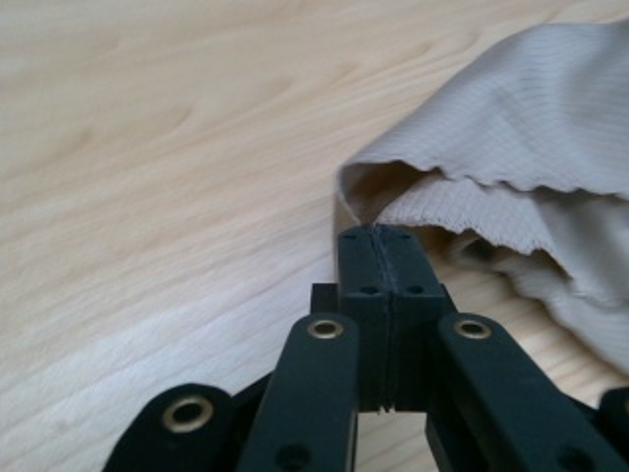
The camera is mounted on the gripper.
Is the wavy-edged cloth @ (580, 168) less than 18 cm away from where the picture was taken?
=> Yes
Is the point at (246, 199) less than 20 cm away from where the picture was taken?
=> Yes
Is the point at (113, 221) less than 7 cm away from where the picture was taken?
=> No
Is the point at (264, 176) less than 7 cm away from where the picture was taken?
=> No
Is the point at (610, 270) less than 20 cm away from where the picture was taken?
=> Yes
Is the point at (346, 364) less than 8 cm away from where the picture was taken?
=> Yes
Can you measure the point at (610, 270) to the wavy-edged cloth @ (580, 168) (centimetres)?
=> A straight line from the point at (610, 270) to the wavy-edged cloth @ (580, 168) would be 3.7 cm long.
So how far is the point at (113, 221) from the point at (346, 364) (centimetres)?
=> Measured in 3D, the distance from the point at (113, 221) to the point at (346, 364) is 12.7 cm.
